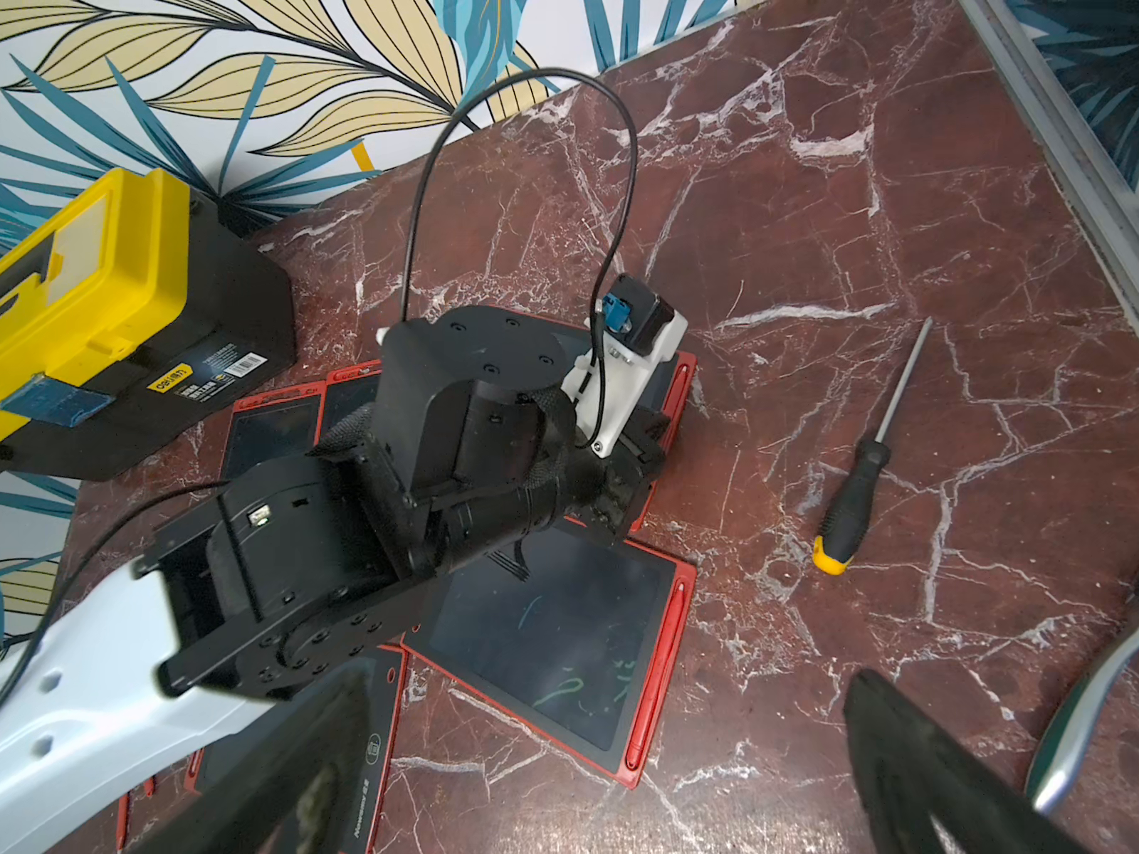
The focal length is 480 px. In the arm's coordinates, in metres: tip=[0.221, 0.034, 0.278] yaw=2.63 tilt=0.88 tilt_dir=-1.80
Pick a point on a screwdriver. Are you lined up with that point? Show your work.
Screwdriver: pixel (844, 526)
Going straight down, the gripper lands at: (729, 641)
Gap right in the image ~ 0.080 m
Gap up in the image ~ 0.066 m
Image right, in the arm's axes = (cos(yaw), sin(yaw)) = (cos(2.63), sin(2.63)) = (-0.872, 0.490)
Image up, in the arm's axes = (-sin(yaw), cos(yaw)) = (-0.490, -0.872)
Move = gap right * image right + gap up * image up = 0.080 * (-0.872, 0.490) + 0.066 * (-0.490, -0.872) = (-0.102, -0.018) m
New position = tip + move = (0.221, 0.034) + (-0.102, -0.018) = (0.119, 0.016) m
Length of the move = sqrt((-0.102)**2 + (-0.018)**2) = 0.104 m
Lined up (within 0.02 m)? 0.104 >= 0.02, so no
